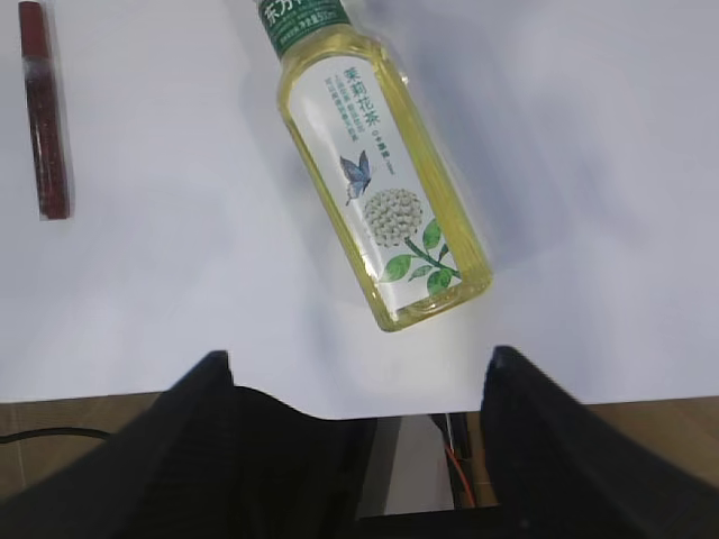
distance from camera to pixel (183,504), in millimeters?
88 mm from the camera.

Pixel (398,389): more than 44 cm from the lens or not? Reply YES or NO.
NO

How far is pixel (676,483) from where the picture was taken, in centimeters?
7.0 cm or so.

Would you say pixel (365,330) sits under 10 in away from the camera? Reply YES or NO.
NO

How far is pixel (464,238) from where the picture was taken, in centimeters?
I'd estimate 24.8 cm.

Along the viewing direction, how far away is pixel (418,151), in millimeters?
Estimated at 248 mm.

